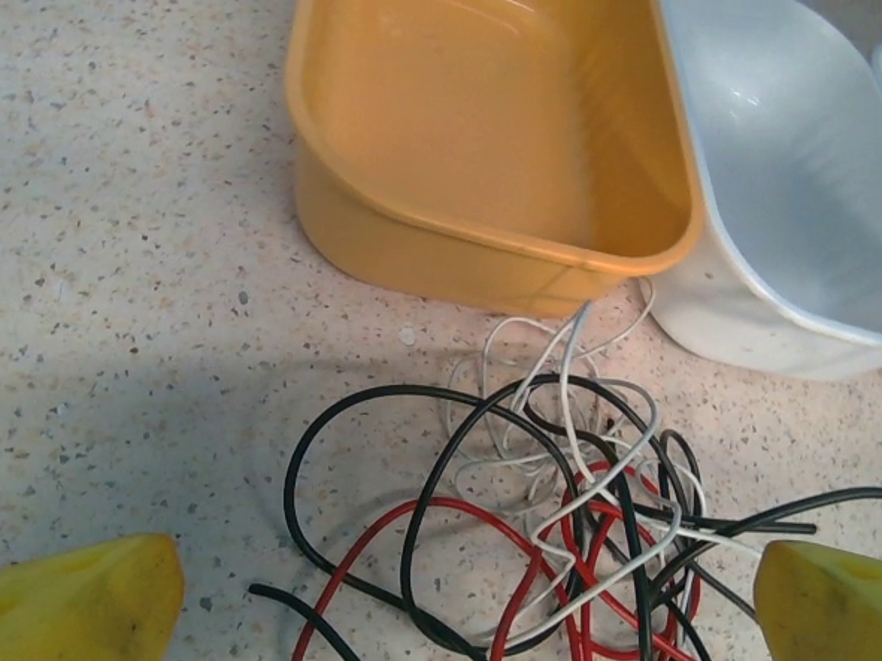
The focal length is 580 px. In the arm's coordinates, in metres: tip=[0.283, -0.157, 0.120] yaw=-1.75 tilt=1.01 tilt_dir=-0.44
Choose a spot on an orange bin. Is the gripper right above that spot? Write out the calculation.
Orange bin: at (496, 160)
Going straight down, the gripper lands at: (336, 615)
Offset right in the image: about 0.056 m
Offset up in the image: about 0.209 m
Image right, in the arm's axes = (cos(yaw), sin(yaw)) = (cos(-1.75), sin(-1.75)) = (-0.178, -0.984)
Image up, in the arm's axes = (-sin(yaw), cos(yaw)) = (0.984, -0.178)
Move = offset right * image right + offset up * image up = 0.056 * (-0.178, -0.984) + 0.209 * (0.984, -0.178) = (0.196, -0.092) m
Target = tip + move = (0.283, -0.157) + (0.196, -0.092) = (0.479, -0.249) m
Length of the move = sqrt(0.196^2 + (-0.092)^2) = 0.217 m
Lined up (within 0.02 m)? 0.217 >= 0.02, so no
